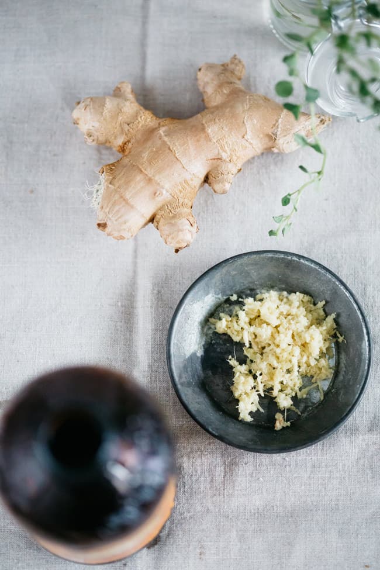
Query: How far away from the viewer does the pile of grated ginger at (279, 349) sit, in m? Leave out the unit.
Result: 0.446
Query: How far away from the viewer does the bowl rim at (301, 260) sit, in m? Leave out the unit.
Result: 0.445
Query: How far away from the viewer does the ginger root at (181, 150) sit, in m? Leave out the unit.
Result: 0.445
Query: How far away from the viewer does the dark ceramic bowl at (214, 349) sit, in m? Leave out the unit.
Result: 0.464
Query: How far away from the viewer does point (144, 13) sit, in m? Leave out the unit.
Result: 0.484
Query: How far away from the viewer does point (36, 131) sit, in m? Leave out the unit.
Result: 0.481
